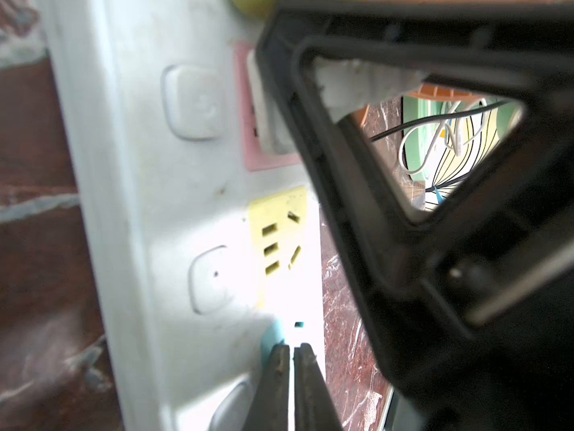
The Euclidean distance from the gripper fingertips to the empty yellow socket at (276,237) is 40 mm.
